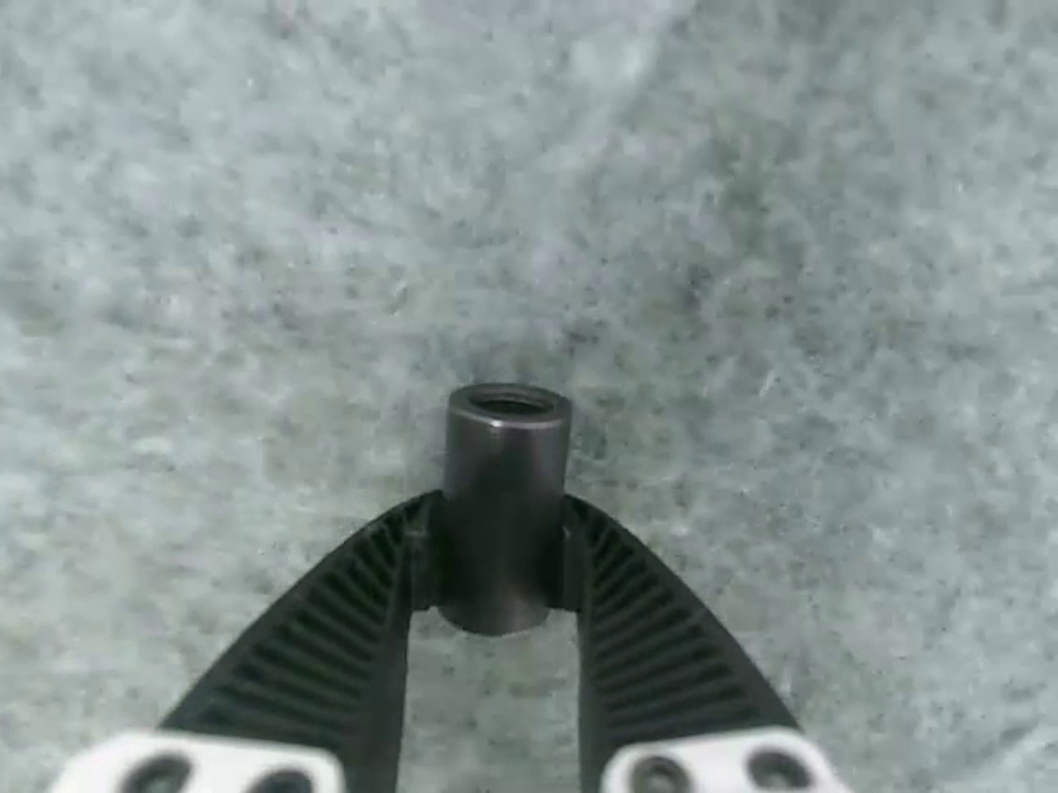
breadth of the dark metal sleeve located at (506, 441)	0.7 inches.
viewer distance to the grey felt mat located at (199, 248)	4.6 inches.
the dark metal sleeve located at (506, 441) long side	1.6 inches.
the dark metal sleeve located at (506, 441) distance to camera	4.3 inches.
